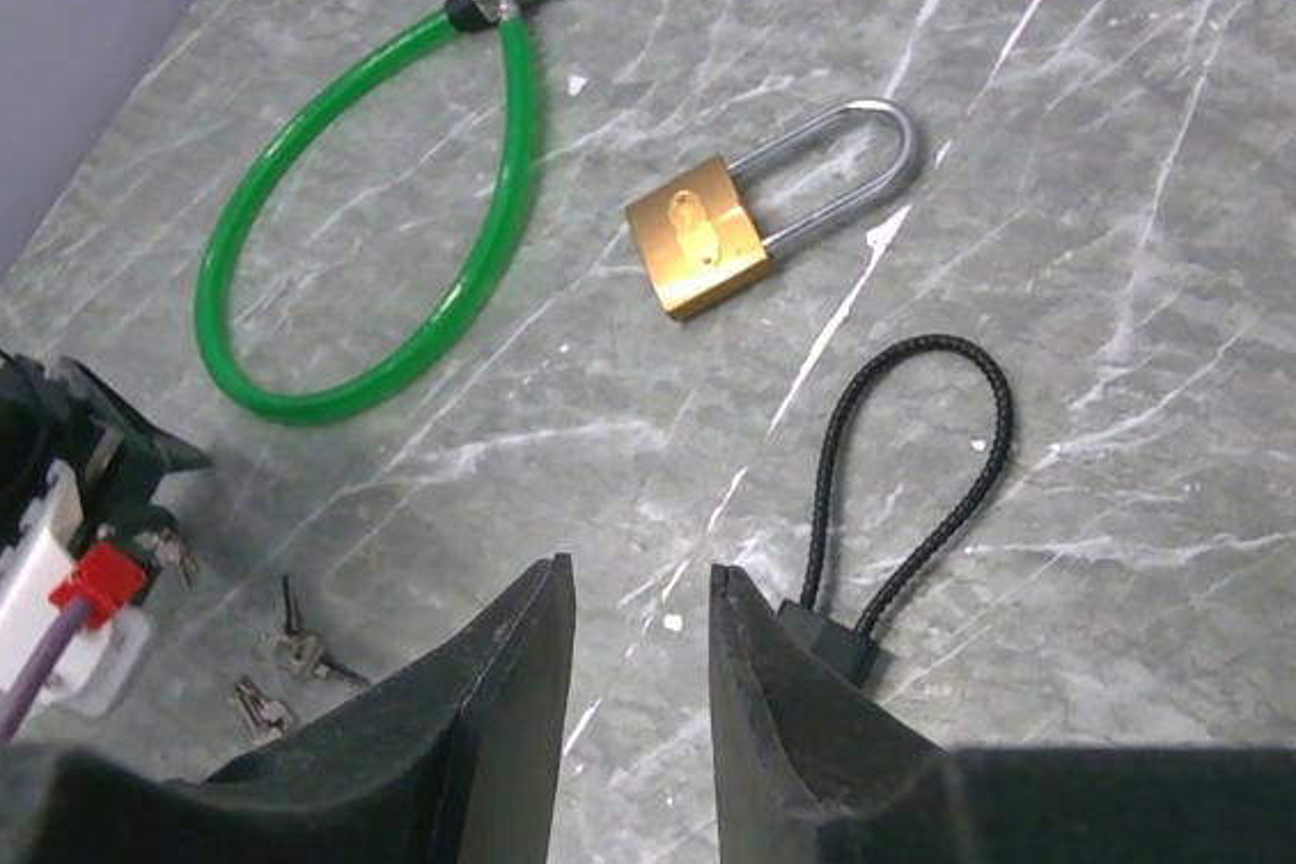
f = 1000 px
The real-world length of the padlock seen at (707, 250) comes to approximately 115 mm.
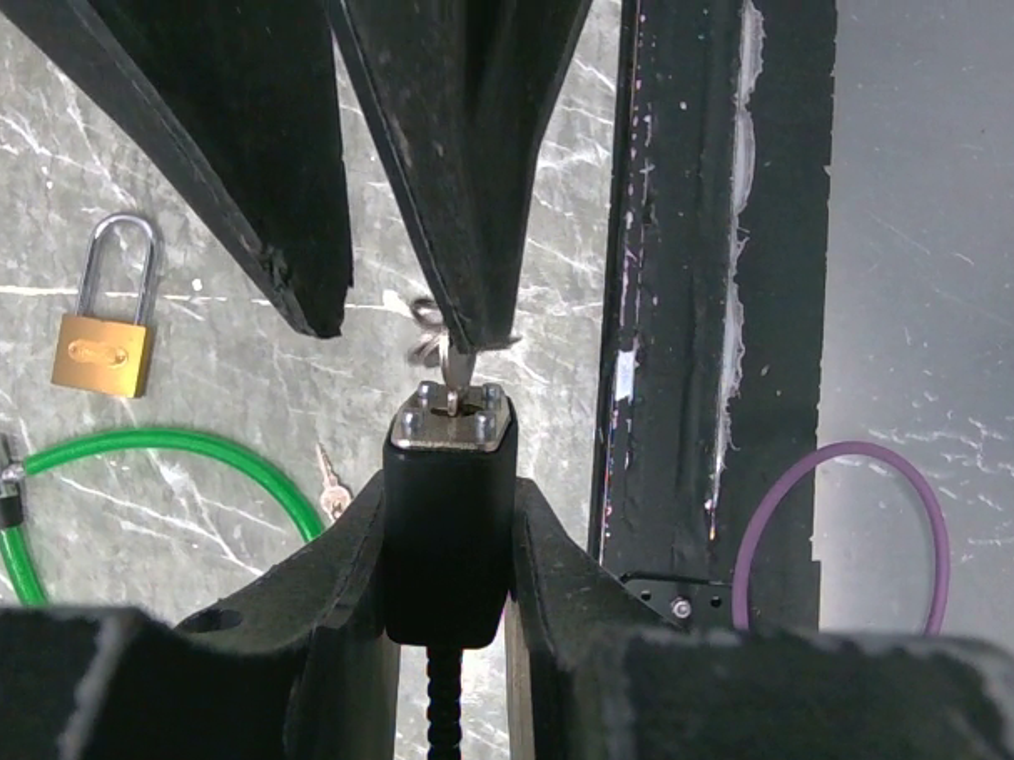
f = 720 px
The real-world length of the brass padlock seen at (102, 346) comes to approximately 115 mm.
